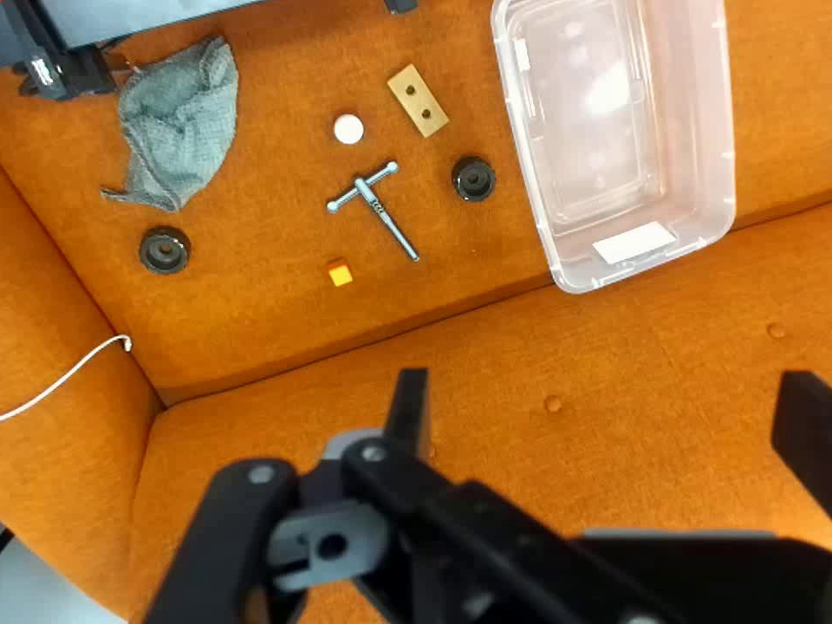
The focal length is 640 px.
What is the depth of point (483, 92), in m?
0.841
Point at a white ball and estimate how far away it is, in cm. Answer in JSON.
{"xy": [347, 126], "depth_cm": 80.1}
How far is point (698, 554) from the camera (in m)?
0.092
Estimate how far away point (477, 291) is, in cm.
97.9
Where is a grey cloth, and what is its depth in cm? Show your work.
Position in the image: (178, 100)
Opposite edges: (159, 208), (189, 48)
Span in the image = sqrt((189 - 159)^2 + (208 - 48)^2) = 163 px
True span: about 19.9 cm
Distance = focal length * true span / span in the image = 640 * 19.9 / 163 = 78.1 cm
